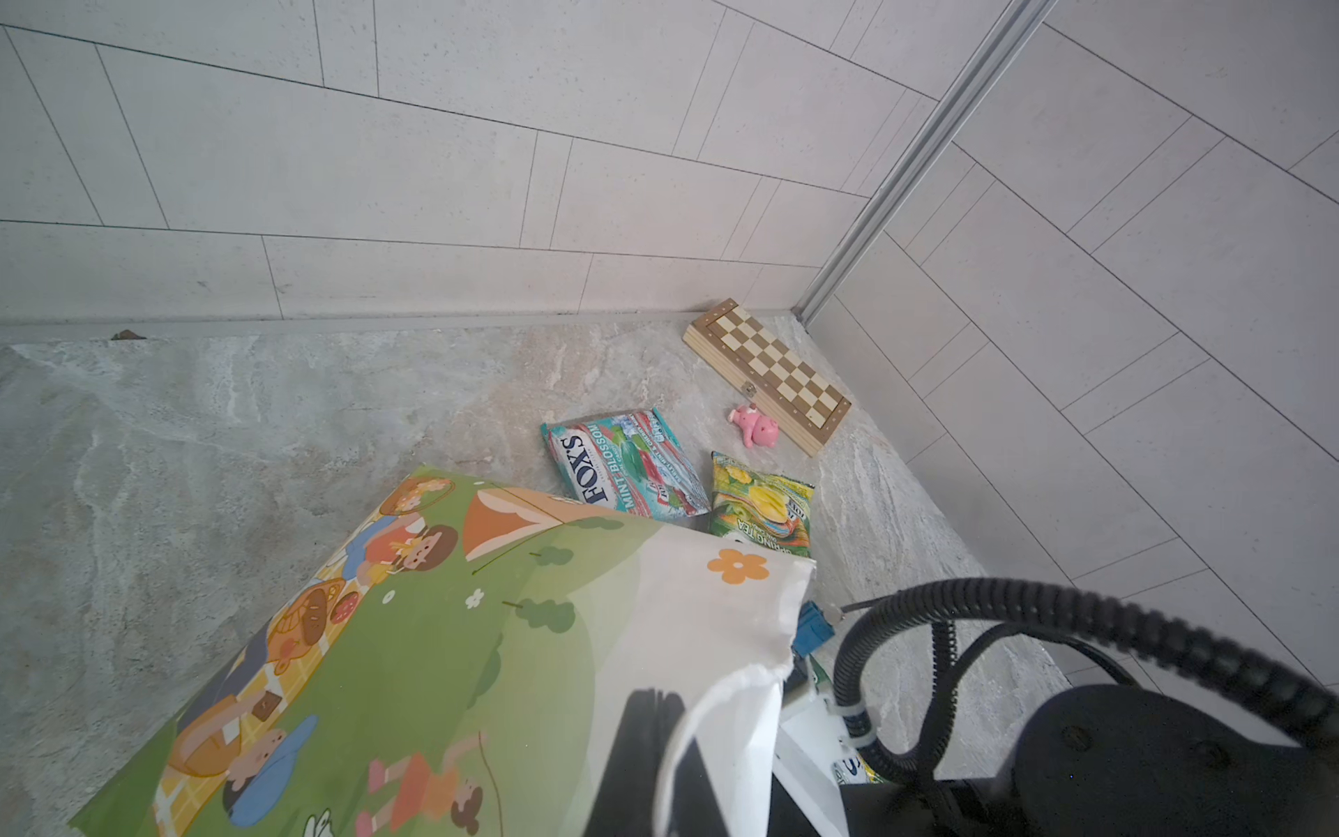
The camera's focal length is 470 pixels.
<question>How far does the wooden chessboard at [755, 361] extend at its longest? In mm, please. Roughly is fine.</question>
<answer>241 mm</answer>
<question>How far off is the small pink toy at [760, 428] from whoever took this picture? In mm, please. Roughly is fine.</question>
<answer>610 mm</answer>
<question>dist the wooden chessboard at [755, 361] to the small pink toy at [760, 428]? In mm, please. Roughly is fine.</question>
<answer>110 mm</answer>
